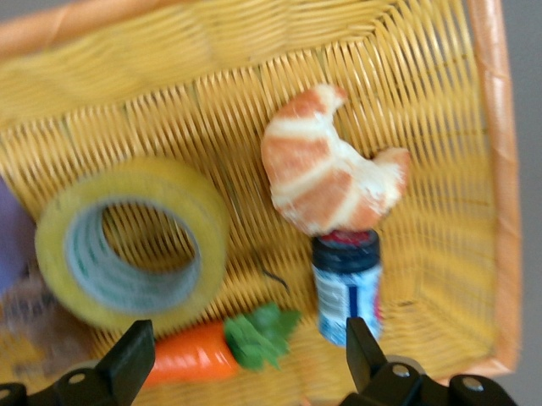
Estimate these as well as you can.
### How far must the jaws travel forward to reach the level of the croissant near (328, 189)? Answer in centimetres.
about 3.7 centimetres

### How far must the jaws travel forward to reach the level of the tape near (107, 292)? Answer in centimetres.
about 5.5 centimetres

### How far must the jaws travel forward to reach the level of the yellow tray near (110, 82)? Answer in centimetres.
about 3.7 centimetres

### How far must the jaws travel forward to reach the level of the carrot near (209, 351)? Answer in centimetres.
about 7.7 centimetres

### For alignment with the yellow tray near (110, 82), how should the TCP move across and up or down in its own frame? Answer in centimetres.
left: 8.1 centimetres / up: 12.6 centimetres

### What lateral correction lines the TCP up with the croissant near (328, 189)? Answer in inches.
right: 1.7 inches

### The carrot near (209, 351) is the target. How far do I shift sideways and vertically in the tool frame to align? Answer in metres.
left: 0.036 metres / down: 0.061 metres

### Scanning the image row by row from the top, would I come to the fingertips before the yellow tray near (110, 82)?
no

